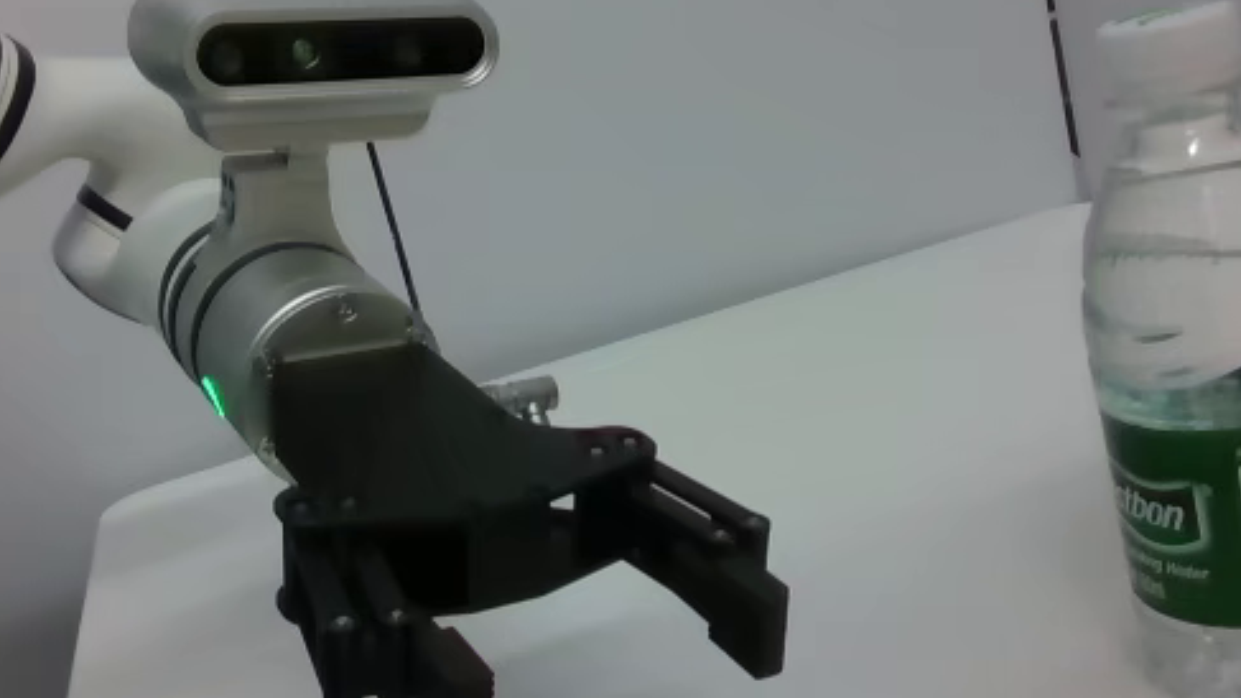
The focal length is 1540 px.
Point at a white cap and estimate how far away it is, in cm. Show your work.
Position in the image: (1173, 52)
Endpoints: (1166, 12), (1180, 95)
Apparent size = sqrt((1180 - 1166)^2 + (95 - 12)^2) = 84 px
Physical size: about 1.9 cm
Distance from the camera = focal length * physical size / apparent size = 1540 * 1.9 / 84 = 34.8 cm
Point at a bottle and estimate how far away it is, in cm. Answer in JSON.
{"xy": [1214, 294], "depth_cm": 36.5}
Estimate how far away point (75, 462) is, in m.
0.826
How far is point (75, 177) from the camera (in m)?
0.802
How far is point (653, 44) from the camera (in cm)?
86.3
